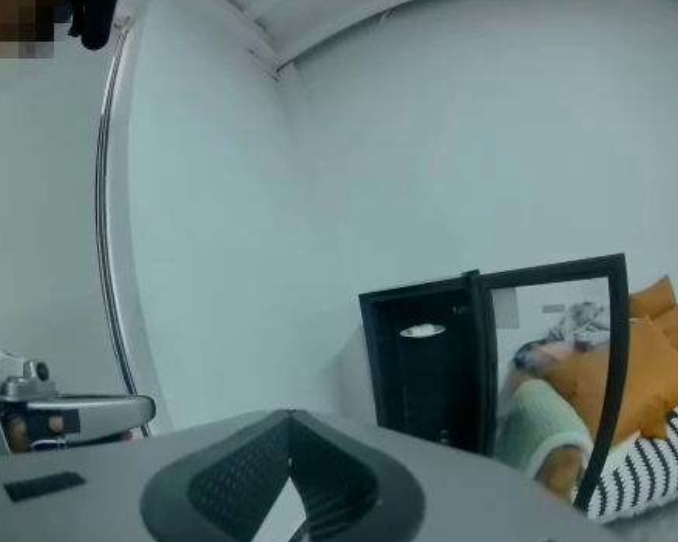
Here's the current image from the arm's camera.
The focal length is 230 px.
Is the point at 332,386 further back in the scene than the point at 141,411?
Yep

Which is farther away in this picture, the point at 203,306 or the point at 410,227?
point at 410,227

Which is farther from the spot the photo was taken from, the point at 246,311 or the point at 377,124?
point at 377,124

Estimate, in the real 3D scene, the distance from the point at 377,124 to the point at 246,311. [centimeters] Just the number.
122.6

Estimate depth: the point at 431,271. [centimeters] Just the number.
116.7

